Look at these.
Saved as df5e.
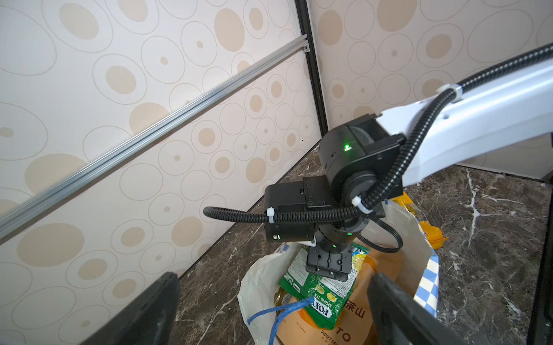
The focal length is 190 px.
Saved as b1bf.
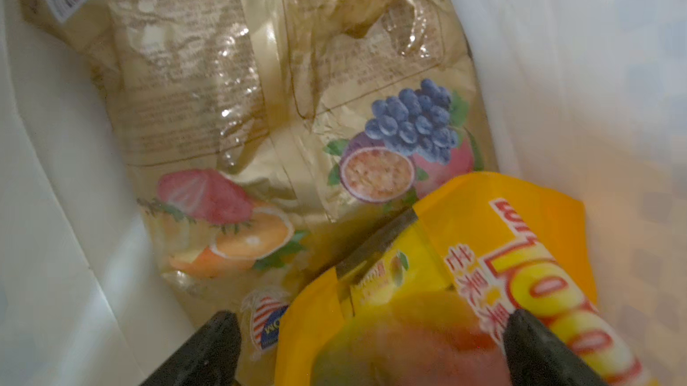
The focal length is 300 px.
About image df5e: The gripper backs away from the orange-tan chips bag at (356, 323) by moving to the left.
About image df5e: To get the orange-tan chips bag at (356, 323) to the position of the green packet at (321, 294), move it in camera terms 4.6 cm to the left, 1.8 cm up and 4.5 cm forward.
